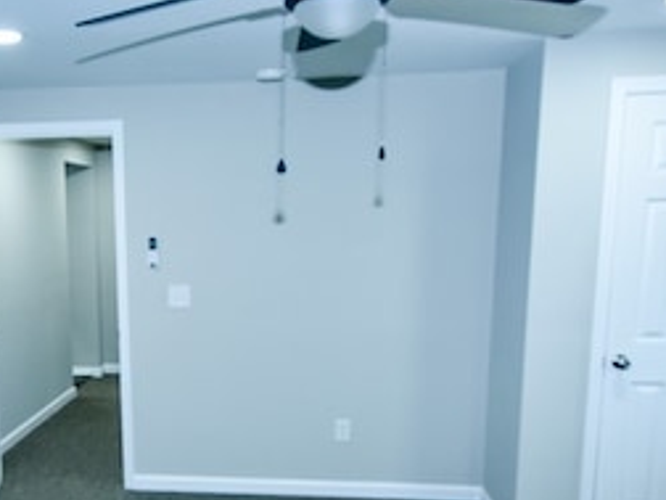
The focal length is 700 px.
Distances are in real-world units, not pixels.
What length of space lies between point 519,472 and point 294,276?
4.83ft

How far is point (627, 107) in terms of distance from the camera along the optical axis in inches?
128

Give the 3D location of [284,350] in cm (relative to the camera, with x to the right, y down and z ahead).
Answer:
(-30, 57, 388)

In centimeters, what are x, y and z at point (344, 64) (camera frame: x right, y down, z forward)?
(1, -86, 353)

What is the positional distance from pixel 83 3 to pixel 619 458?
2921mm

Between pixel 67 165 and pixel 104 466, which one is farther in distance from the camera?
pixel 67 165

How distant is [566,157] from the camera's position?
3271 mm

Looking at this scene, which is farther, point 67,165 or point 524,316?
point 67,165

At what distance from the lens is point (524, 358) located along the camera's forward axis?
3.34 meters

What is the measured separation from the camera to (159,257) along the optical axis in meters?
3.79

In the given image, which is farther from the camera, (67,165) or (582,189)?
(67,165)

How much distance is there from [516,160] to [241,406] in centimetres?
189

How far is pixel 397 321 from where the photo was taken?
3.89 meters

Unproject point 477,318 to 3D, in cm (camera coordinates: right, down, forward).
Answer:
(71, 39, 390)

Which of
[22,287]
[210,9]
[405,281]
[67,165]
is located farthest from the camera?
[67,165]

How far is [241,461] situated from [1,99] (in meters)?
2.45

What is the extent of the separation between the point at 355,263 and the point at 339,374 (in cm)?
62

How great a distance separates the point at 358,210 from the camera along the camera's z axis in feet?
12.6

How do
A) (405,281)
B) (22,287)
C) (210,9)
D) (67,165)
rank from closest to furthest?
(210,9), (405,281), (22,287), (67,165)

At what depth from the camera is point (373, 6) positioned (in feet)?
4.69

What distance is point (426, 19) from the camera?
2821 millimetres

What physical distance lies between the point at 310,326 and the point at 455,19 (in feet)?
5.68

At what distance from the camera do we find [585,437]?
131 inches
